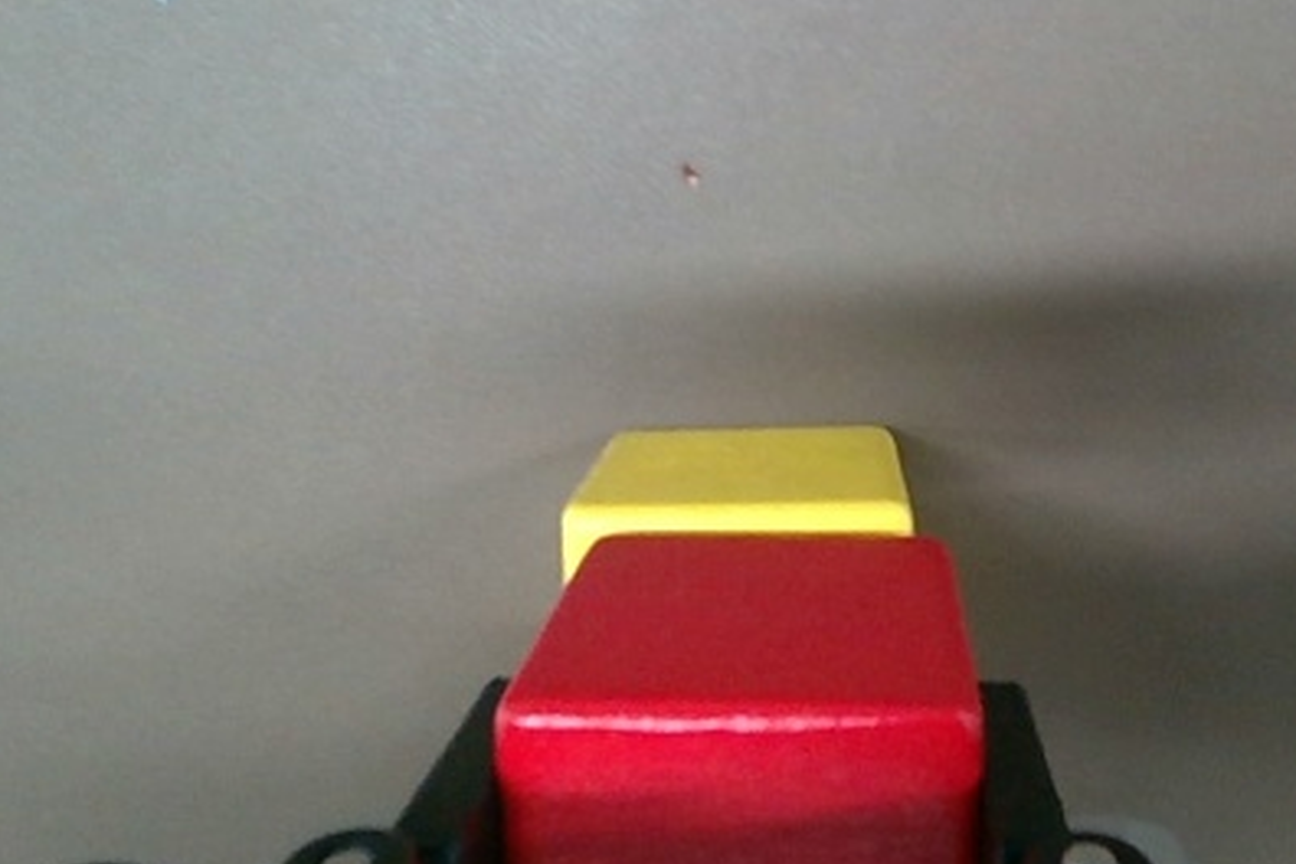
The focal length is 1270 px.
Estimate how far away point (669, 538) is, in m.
0.17
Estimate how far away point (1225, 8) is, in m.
0.22
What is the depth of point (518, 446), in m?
0.23
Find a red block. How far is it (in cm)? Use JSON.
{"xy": [744, 783], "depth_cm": 12.9}
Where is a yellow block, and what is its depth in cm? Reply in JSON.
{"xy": [738, 479], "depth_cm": 19.1}
